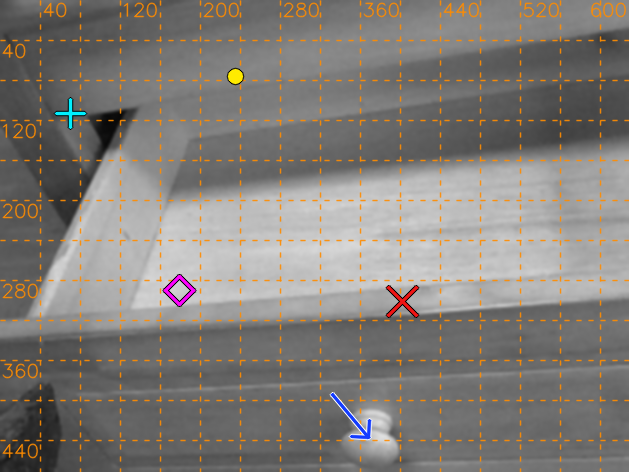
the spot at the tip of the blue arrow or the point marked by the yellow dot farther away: The point marked by the yellow dot
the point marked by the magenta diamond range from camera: 19 inches
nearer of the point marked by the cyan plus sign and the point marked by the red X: The point marked by the red X
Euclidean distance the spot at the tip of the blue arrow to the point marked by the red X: 3 inches
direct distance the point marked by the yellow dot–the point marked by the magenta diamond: 6 inches
